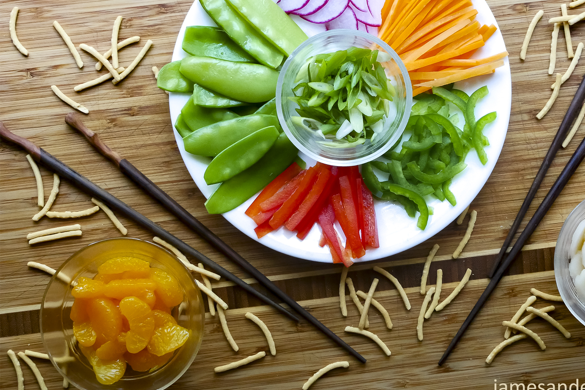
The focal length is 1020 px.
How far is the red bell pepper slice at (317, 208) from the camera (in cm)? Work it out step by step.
Endpoints: (337, 168), (298, 238)
Actual size ≈ 4.6 cm
Size in pixels = √((337 - 298)² + (238 - 168)²) = 80 px
Distance from the camera = focal length × actual size / size in pixels = 1020 × 4.6 / 80 = 58.6 cm
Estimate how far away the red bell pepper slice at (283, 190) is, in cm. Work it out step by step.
Endpoints: (261, 208), (305, 172)
Actual size ≈ 3.3 cm
Size in pixels = √((305 - 261)² + (208 - 172)²) = 57 px
Distance from the camera = focal length × actual size / size in pixels = 1020 × 3.3 / 57 = 59.1 cm
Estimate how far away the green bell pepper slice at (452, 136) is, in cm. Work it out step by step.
Endpoints: (427, 114), (463, 155)
Actual size ≈ 3.1 cm
Size in pixels = √((463 - 427)² + (155 - 114)²) = 55 px
Distance from the camera = focal length × actual size / size in pixels = 1020 × 3.1 / 55 = 57.5 cm
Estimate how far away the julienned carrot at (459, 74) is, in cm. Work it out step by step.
Endpoints: (418, 86), (503, 61)
Actual size ≈ 5.0 cm
Size in pixels = √((503 - 418)² + (86 - 61)²) = 89 px
Distance from the camera = focal length × actual size / size in pixels = 1020 × 5.0 / 89 = 57.3 cm
